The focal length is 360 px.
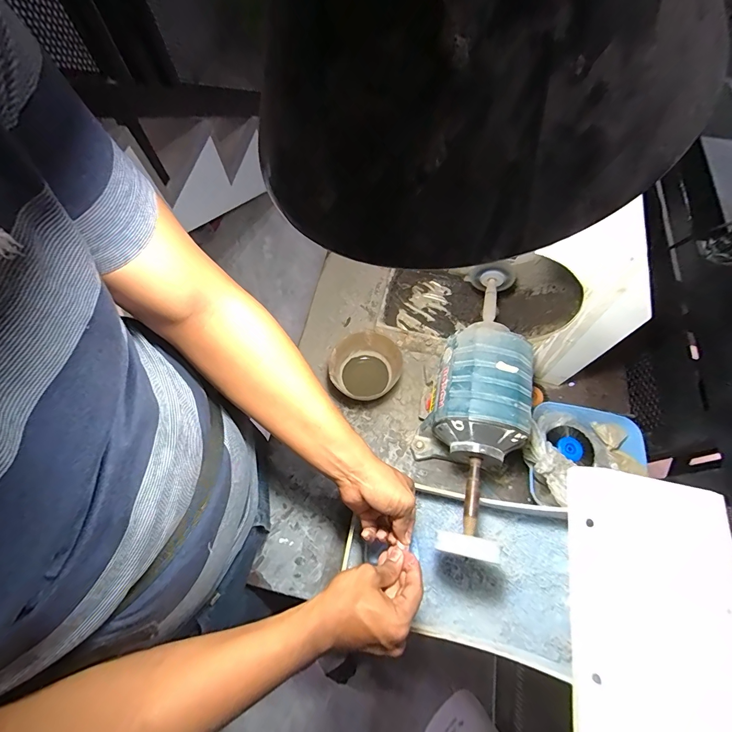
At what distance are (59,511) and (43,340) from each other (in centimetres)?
10.2

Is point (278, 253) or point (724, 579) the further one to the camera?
point (278, 253)

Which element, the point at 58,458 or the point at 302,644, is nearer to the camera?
the point at 58,458

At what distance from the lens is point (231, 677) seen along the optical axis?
305 millimetres

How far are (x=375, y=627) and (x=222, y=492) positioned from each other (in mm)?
200

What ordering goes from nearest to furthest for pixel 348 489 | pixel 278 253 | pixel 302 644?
1. pixel 302 644
2. pixel 348 489
3. pixel 278 253

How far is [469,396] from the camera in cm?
48.5

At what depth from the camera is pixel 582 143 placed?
3.74 inches

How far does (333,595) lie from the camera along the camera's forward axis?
0.370 meters

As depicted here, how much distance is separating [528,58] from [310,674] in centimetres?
139.1

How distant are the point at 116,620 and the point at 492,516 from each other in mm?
496

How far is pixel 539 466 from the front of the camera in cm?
51.1

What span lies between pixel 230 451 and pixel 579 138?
1.295 ft

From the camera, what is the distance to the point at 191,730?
0.913 ft

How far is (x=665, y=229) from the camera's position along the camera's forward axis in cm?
61.9

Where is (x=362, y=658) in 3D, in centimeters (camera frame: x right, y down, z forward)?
(-1.0, 86.0, 107.0)

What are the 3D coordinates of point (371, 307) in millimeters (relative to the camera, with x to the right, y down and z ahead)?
(11, -120, 750)

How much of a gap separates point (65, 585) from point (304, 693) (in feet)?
3.732

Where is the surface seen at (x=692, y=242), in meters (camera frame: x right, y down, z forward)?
(0.519, -0.197, 0.579)

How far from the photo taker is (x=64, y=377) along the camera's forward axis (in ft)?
0.720

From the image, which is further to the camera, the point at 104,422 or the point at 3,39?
the point at 104,422

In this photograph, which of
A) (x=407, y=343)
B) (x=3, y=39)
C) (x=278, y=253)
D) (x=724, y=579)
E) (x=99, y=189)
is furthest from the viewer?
(x=278, y=253)

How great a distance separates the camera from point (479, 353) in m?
0.509
